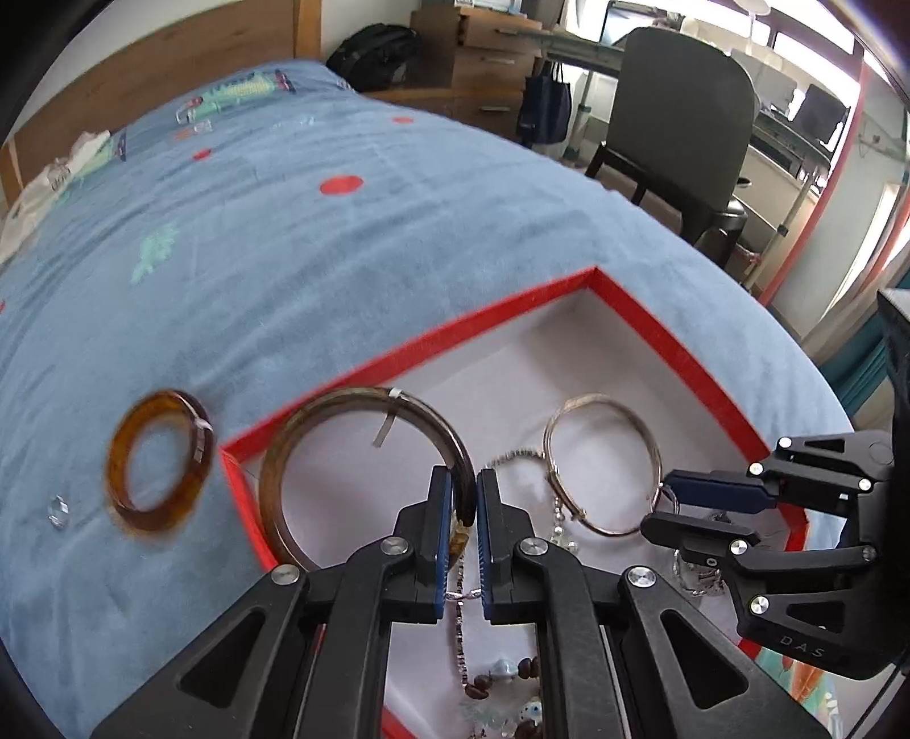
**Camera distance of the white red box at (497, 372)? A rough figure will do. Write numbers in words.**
Seventeen centimetres

